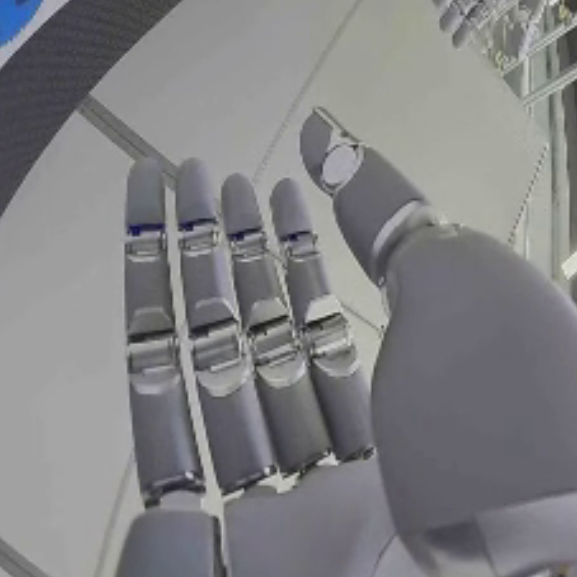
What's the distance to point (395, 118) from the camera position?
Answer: It's about 102.1 centimetres away.
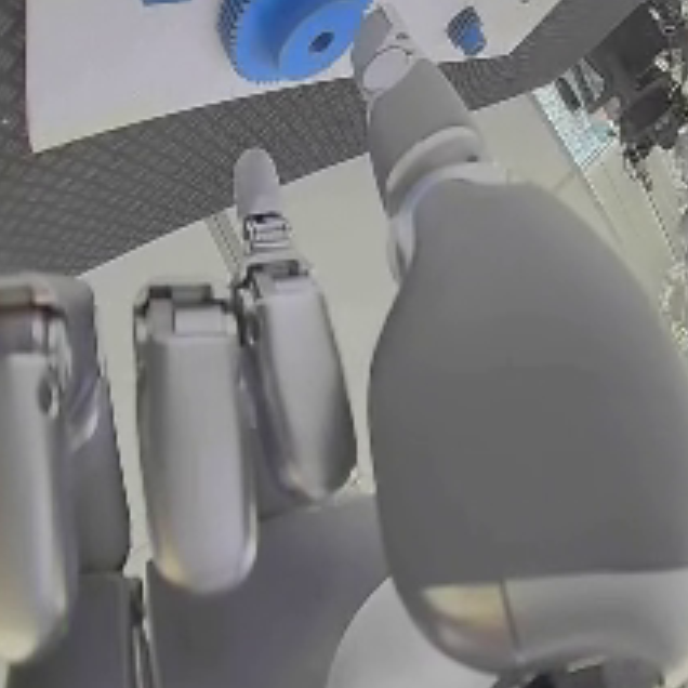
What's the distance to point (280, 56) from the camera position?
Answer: It's about 13.3 centimetres away.
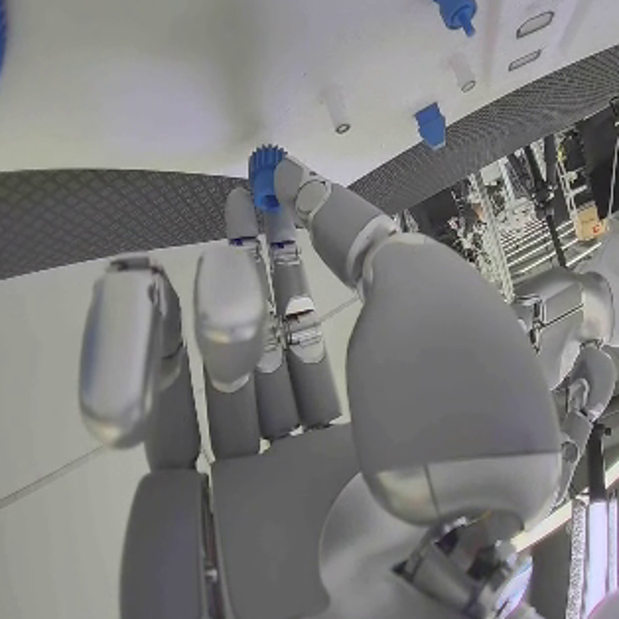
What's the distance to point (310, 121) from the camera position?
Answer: It's about 13.7 centimetres away.
